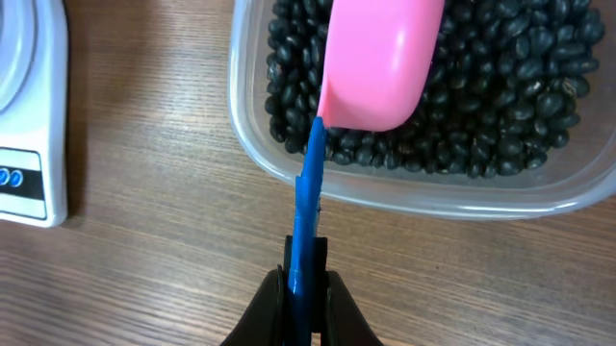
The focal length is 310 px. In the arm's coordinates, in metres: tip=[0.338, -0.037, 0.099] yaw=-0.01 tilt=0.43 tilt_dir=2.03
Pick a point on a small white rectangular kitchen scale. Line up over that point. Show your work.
Small white rectangular kitchen scale: pixel (33, 18)
Going straight down, the gripper lands at: (304, 287)
Offset right in the image ≈ -0.215 m
Offset up in the image ≈ 0.137 m
Image right, in the arm's axes = (cos(yaw), sin(yaw)) = (cos(-0.01), sin(-0.01)) = (1.000, -0.010)
Image up, in the arm's axes = (-sin(yaw), cos(yaw)) = (0.010, 1.000)
Move = offset right * image right + offset up * image up = -0.215 * (1.000, -0.010) + 0.137 * (0.010, 1.000) = (-0.214, 0.139) m
Target = tip + move = (0.338, -0.037) + (-0.214, 0.139) = (0.124, 0.102) m
Distance to move = sqrt((-0.214)^2 + 0.139^2) = 0.255 m
Lined up before moving (within 0.02 m)? 0.255 >= 0.02, so no
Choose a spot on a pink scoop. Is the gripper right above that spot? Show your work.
Pink scoop: pixel (375, 95)
Going straight down, the gripper lands at: (304, 287)
Offset right in the image ≈ 0.020 m
Offset up in the image ≈ 0.064 m
Image right, in the arm's axes = (cos(yaw), sin(yaw)) = (cos(-0.01), sin(-0.01)) = (1.000, -0.010)
Image up, in the arm's axes = (-sin(yaw), cos(yaw)) = (0.010, 1.000)
Move = offset right * image right + offset up * image up = 0.020 * (1.000, -0.010) + 0.064 * (0.010, 1.000) = (0.021, 0.064) m
Target = tip + move = (0.338, -0.037) + (0.021, 0.064) = (0.359, 0.027) m
Distance to move = sqrt(0.021^2 + 0.064^2) = 0.067 m
Lined up (within 0.02 m)? 0.067 >= 0.02, so no
